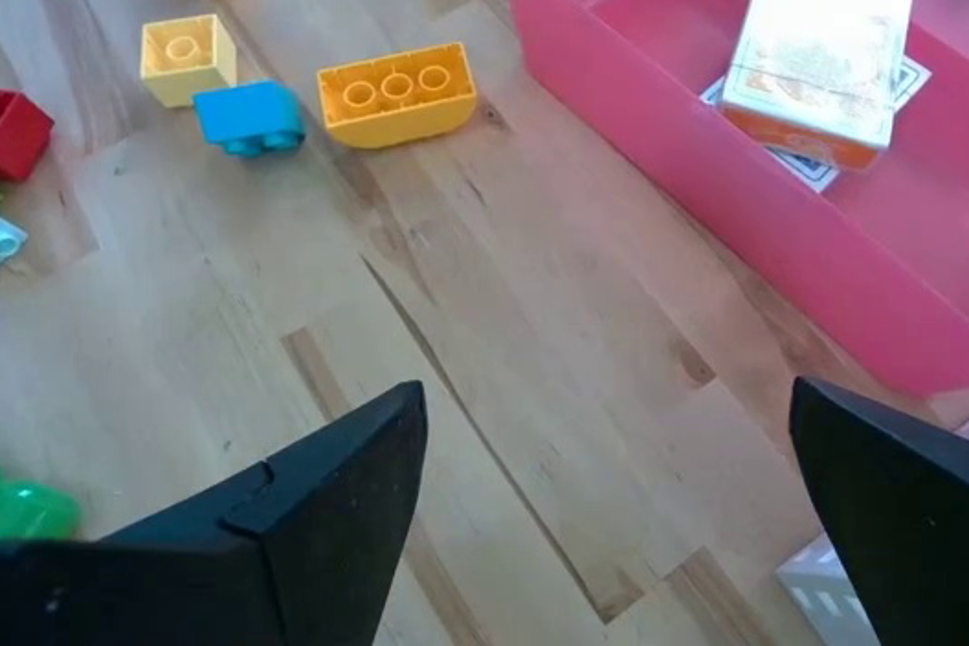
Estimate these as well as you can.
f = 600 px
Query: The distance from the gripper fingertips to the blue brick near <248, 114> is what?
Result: About 8 inches straight-line.
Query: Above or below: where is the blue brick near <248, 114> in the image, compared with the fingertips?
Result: The blue brick near <248, 114> appears above the fingertips in the image.
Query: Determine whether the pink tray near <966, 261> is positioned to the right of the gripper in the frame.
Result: yes
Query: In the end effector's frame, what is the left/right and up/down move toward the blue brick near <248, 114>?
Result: Move 5 inches to the left and 2 inches up.
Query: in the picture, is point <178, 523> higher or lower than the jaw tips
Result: Point <178, 523> is lower in the picture.
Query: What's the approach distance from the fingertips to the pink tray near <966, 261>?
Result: Roughly 6 inches ahead of the tips.
